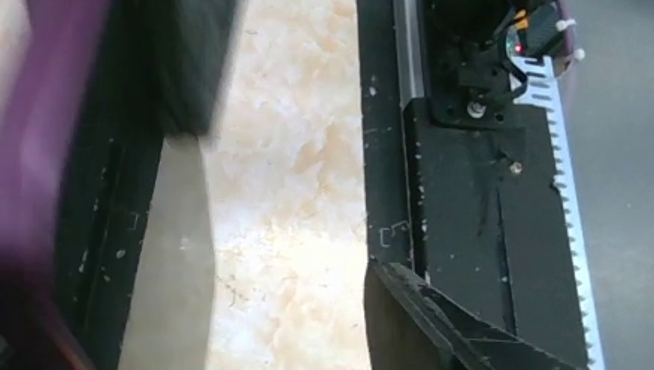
- In terms of depth, which comes first from the camera: point column 556, row 173 or point column 444, row 355?
a. point column 444, row 355
b. point column 556, row 173
- a
- Point column 626, row 251 is how far from the camera?
a. 103.9 cm
b. 51.6 cm
c. 209.3 cm
- b
- I need to know: is point column 424, row 124 nearer the camera than point column 108, row 12 is?
a. No
b. Yes
- a
- Depth estimate for point column 250, row 23, please.
a. 48.9 cm
b. 156.8 cm
c. 87.5 cm
- a
- How much distance separates the camera from point column 235, row 126?
a. 11.1 cm
b. 22.5 cm
c. 5.5 cm
d. 45.3 cm
- d
- What is the Euclidean distance between point column 424, row 124 and point column 108, row 12?
a. 20.4 cm
b. 94.5 cm
c. 43.9 cm
d. 9.5 cm
- c
